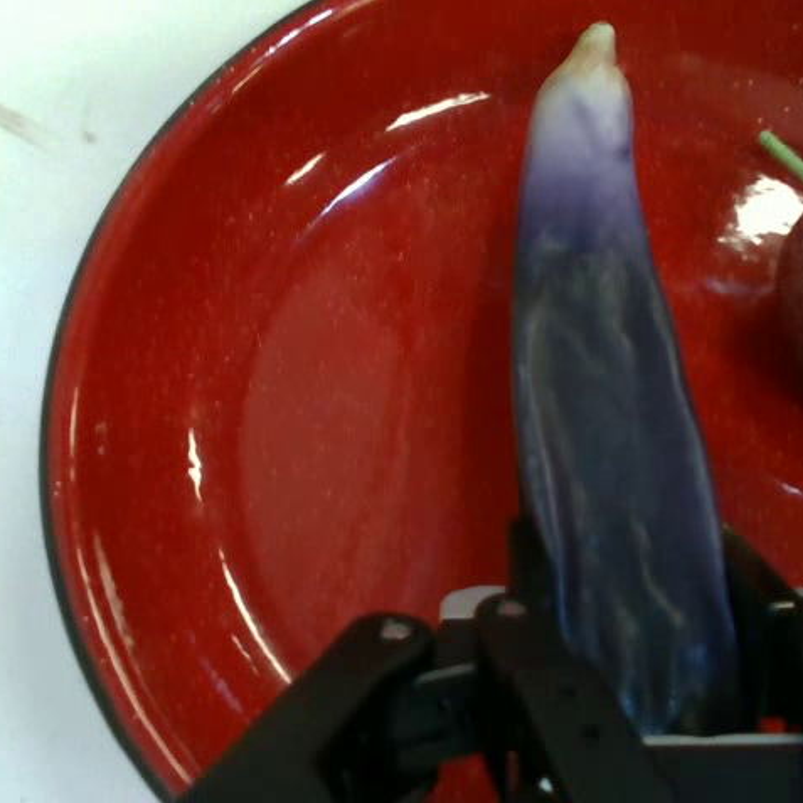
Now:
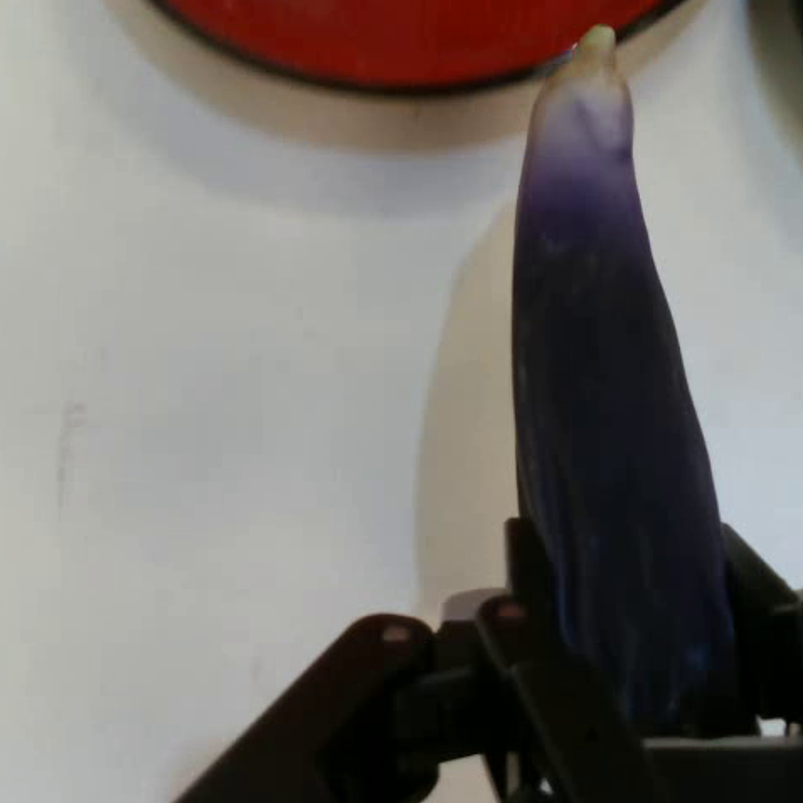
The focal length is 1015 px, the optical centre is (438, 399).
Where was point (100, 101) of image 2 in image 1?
out of view
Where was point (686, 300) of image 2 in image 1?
out of view
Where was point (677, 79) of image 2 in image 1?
out of view
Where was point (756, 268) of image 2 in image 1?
out of view
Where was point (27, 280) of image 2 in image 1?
out of view
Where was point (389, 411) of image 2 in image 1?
out of view
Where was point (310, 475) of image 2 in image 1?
out of view
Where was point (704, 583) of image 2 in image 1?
moved
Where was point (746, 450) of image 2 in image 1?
out of view
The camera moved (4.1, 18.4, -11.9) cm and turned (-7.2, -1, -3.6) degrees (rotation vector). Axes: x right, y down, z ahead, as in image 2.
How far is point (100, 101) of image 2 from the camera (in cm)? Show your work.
Match in image 1: out of view, so can't triangulate
Depth: about 36.0 cm
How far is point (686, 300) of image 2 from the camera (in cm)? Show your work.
Match in image 1: out of view, so can't triangulate
Depth: about 32.2 cm
